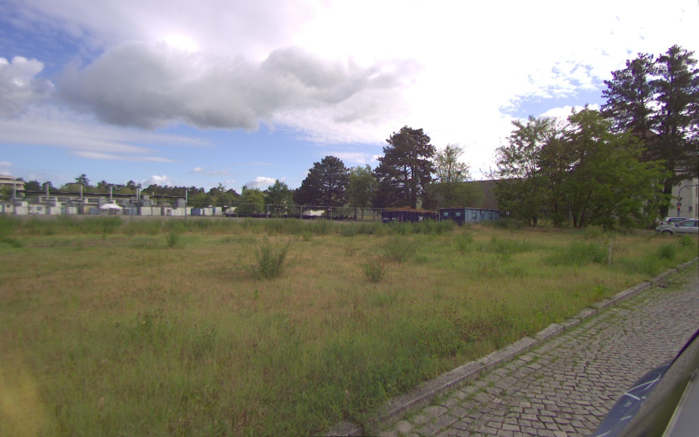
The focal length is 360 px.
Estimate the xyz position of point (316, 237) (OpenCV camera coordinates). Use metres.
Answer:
(-1.43, 1.14, 18.00)

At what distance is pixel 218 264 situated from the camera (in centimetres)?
923

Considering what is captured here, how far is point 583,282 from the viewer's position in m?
6.98

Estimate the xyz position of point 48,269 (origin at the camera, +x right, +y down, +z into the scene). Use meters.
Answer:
(-7.09, 1.27, 8.67)

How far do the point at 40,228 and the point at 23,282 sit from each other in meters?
14.1

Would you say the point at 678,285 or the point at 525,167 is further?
the point at 525,167

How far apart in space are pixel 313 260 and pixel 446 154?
6718 cm

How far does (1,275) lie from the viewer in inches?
297

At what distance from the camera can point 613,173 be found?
27.9m

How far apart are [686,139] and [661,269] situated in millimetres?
43038

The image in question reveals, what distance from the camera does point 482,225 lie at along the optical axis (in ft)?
93.1

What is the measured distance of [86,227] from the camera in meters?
19.9

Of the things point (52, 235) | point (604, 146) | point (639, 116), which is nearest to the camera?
point (52, 235)

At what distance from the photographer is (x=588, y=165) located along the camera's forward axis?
27585mm

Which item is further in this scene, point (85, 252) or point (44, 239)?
point (44, 239)

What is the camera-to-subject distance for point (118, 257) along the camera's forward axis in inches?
420

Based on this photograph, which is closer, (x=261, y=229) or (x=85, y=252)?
(x=85, y=252)

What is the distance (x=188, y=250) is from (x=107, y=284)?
6.04 meters

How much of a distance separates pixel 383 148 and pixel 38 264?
213 ft

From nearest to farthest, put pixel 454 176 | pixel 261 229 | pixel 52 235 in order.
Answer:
pixel 52 235, pixel 261 229, pixel 454 176

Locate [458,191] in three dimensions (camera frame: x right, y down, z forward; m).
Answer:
(21.99, -4.25, 69.62)

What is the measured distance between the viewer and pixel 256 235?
19.8 m

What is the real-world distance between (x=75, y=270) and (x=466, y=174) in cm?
6419
